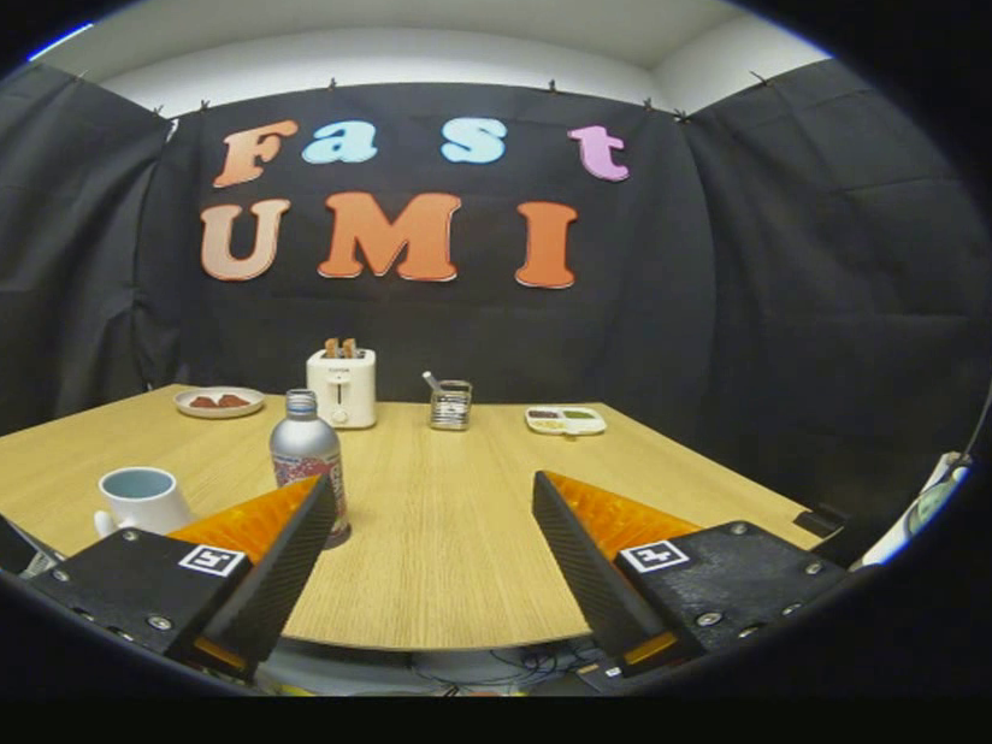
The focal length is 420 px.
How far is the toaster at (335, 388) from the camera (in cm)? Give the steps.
Actual size ≈ 10.9 cm
Edges: (310, 388), (375, 388)
Size in pixels = 375 − 310 = 65 px
Distance = focal length × actual size / size in pixels = 420 × 10.9 / 65 = 70.4 cm
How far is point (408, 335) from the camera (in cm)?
100.3
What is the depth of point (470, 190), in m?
0.948
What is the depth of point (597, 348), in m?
0.967
